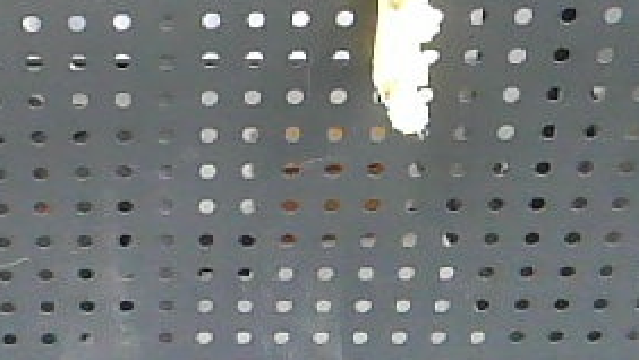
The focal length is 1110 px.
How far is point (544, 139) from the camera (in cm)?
42.0
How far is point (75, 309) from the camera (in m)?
0.45
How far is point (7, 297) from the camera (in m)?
0.45
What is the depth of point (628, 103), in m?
0.41
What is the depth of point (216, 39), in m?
0.40
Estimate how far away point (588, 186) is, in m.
0.43
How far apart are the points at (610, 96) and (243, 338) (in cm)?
17.1
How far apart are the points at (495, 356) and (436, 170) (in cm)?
9.7
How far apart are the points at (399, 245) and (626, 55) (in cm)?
11.0
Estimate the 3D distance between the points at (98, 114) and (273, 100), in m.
0.06
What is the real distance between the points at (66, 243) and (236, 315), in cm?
7.6
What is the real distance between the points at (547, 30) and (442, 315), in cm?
12.7
